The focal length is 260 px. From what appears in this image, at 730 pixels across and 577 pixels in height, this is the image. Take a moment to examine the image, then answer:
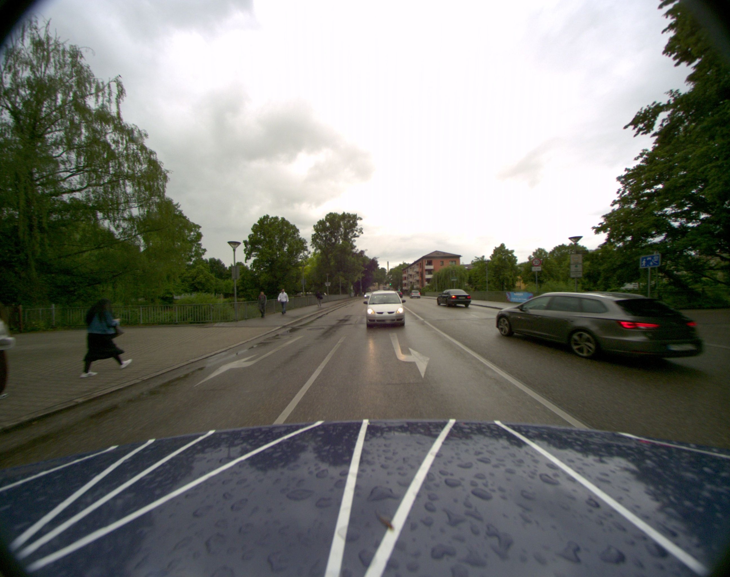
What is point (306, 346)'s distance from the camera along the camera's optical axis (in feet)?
26.7

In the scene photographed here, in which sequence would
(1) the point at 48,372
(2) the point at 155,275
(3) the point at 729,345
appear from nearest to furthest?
(3) the point at 729,345 → (1) the point at 48,372 → (2) the point at 155,275

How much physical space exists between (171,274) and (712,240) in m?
37.7

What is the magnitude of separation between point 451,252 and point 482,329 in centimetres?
7434

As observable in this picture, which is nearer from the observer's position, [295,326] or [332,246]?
[295,326]

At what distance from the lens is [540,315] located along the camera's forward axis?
6701 millimetres

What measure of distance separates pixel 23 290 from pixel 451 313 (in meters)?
26.3

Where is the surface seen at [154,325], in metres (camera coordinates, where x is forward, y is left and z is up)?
(12.98, 10.74, -1.71)

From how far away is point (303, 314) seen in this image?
17898mm

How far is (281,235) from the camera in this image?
5950 centimetres

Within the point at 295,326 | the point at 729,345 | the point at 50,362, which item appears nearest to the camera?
the point at 729,345

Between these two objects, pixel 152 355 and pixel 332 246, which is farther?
pixel 332 246

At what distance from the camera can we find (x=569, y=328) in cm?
582

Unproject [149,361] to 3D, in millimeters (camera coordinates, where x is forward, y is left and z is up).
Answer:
(6634, 5627, -1813)

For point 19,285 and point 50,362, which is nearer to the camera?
point 50,362

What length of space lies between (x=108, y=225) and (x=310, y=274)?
2295 inches

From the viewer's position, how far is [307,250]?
67.6 metres

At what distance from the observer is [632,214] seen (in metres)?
17.9

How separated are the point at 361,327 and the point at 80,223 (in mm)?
22001

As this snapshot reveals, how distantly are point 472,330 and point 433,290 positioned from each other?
5587cm

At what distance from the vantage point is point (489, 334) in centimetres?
925

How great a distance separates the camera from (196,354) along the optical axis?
7.49 meters

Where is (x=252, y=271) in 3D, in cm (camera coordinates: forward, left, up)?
(5876, 2606, 448)
